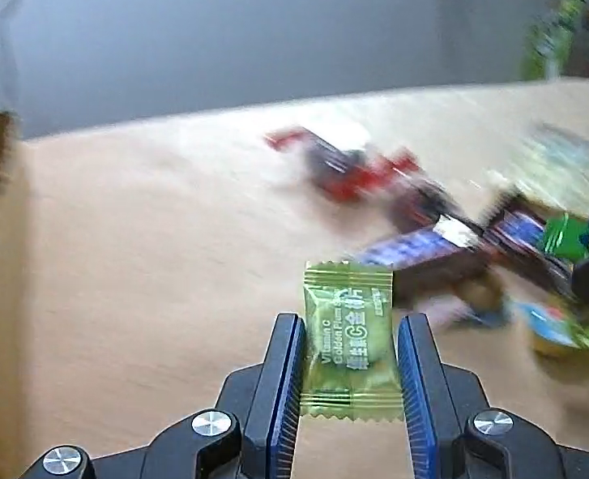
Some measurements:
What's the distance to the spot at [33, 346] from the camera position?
approx. 22.0 cm
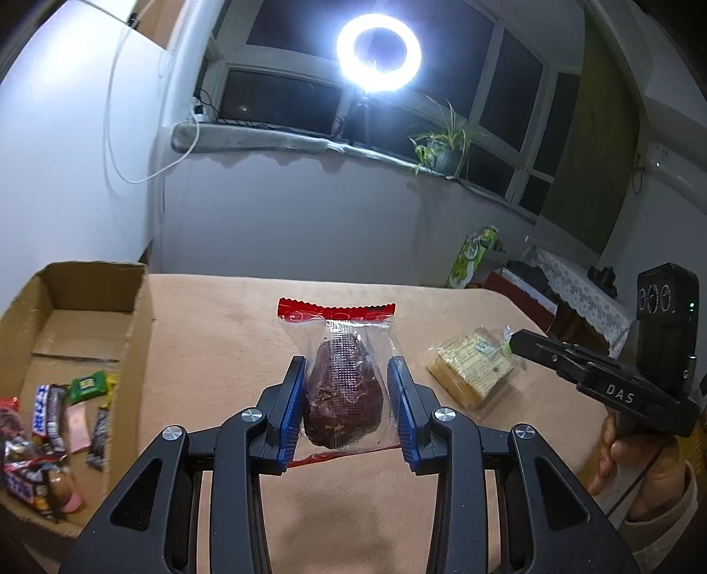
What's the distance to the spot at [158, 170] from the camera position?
approx. 51.3 cm
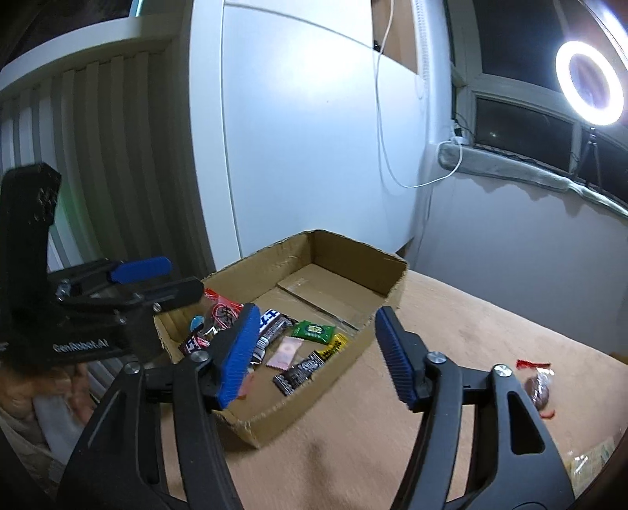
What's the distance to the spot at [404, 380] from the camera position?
approx. 7.2 cm
